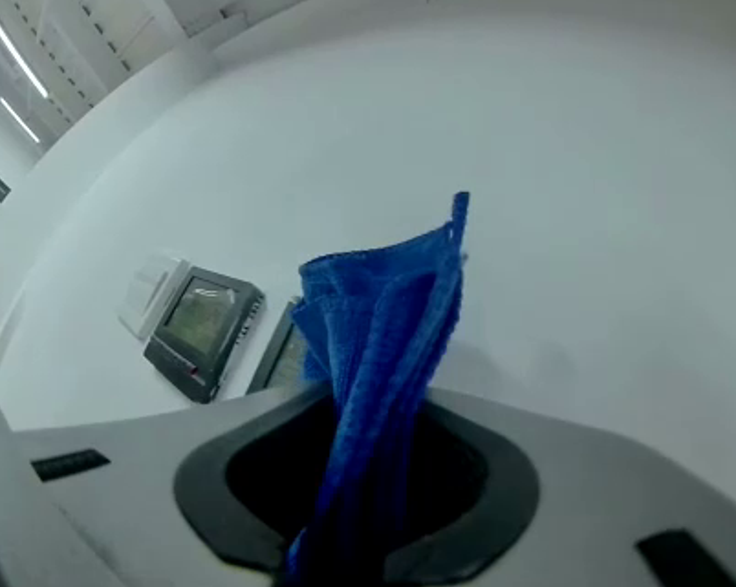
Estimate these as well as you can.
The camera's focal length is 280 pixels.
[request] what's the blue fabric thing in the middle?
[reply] a cloth
[request] Tell me the distance from the viewpoint to the spot at (363, 128).
[reply] 246mm.
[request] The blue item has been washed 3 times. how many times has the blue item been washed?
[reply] It's been washed 3 times.
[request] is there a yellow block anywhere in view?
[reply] No, there's no yellow block in view.
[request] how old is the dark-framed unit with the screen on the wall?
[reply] Can't tell its age from the photo.
[request] Estimate how far from the lens the control panel near (204, 322) is.
[reply] 182mm.
